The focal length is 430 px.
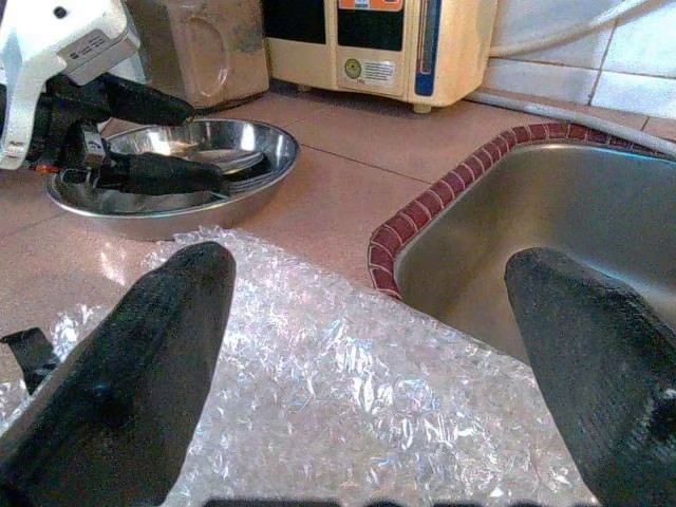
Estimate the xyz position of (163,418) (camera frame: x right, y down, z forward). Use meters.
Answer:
(-0.027, 0.027, 0.065)

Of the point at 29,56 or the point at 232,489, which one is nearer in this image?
the point at 232,489

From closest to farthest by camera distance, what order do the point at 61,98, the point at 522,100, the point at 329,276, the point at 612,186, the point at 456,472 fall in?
the point at 456,472 < the point at 329,276 < the point at 61,98 < the point at 612,186 < the point at 522,100

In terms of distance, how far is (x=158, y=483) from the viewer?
0.067 m

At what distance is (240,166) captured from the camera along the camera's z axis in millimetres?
318

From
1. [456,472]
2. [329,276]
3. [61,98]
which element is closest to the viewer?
[456,472]

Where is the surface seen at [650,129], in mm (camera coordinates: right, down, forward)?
(288, -108, 382)

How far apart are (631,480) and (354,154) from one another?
1.033 feet

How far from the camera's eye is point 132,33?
0.200 metres

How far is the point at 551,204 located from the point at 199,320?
0.403m

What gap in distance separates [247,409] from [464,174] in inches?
10.10

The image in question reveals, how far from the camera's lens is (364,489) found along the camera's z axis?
11.2 centimetres

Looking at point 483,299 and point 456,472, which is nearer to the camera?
point 456,472

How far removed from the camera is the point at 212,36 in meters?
0.406

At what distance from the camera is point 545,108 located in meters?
0.407

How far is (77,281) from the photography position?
23.5 centimetres

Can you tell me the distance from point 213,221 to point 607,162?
0.344 m

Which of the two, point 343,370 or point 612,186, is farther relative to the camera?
point 612,186

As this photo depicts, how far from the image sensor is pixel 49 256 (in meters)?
0.257

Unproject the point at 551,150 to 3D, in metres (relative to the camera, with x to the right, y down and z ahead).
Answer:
(0.200, -0.090, 0.387)

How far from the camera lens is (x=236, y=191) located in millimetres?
298

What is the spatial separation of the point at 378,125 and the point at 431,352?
31.3cm

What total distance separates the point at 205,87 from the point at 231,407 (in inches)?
14.54
